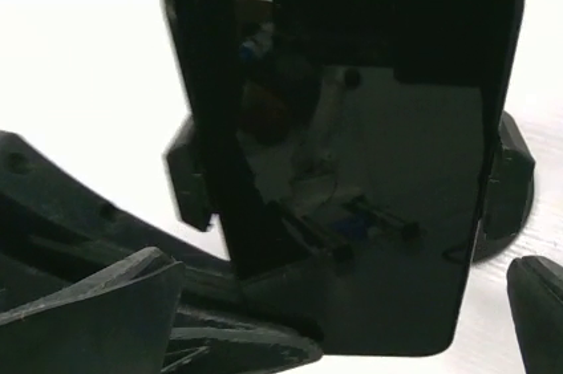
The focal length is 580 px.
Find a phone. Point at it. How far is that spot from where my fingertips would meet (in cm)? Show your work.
Where the fingertips would meet: pixel (341, 262), depth ≈ 14.9 cm
Phone: pixel (345, 35), depth ≈ 12.0 cm
Ahead = object depth - fingertip depth = 12.0 - 14.9 = -2.9 cm
Right of the fingertips ≈ 0.1 cm
Down from the fingertips ≈ -5.1 cm
Straight-line distance = sqrt(ahead^2 + right^2 + down^2) = sqrt((-2.9)^2 + 0.1^2 + (-5.1)^2) = 5.9 cm
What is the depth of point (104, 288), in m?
0.108
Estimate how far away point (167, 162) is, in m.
0.147
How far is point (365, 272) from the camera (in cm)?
17.4
